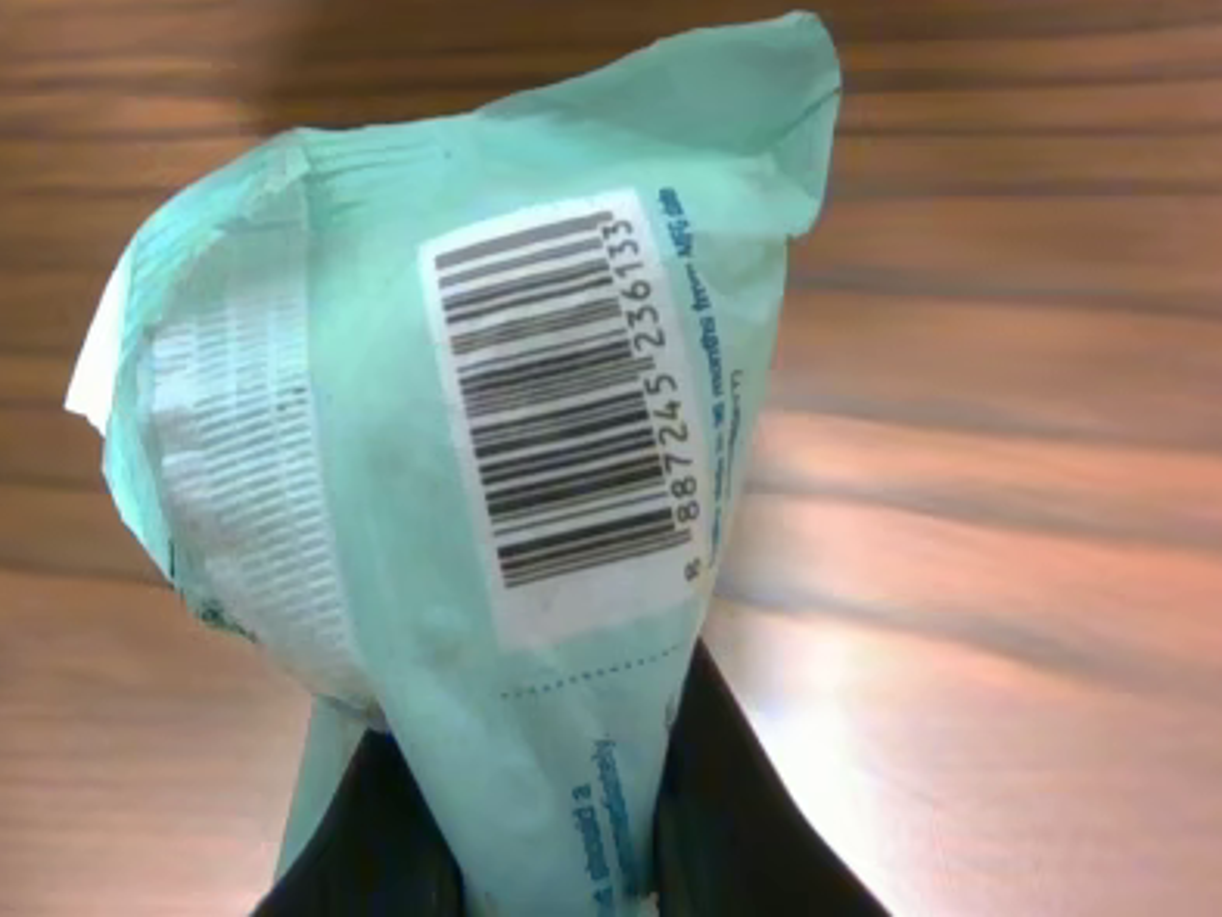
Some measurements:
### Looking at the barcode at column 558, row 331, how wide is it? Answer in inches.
Approx. 0.6 in.

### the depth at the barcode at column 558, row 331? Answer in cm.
Approx. 6.9 cm.

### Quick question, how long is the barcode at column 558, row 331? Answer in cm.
Approx. 2.5 cm.

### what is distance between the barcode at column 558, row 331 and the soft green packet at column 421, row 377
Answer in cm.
Approx. 1.0 cm.

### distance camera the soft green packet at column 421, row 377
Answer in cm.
Approx. 7.0 cm.

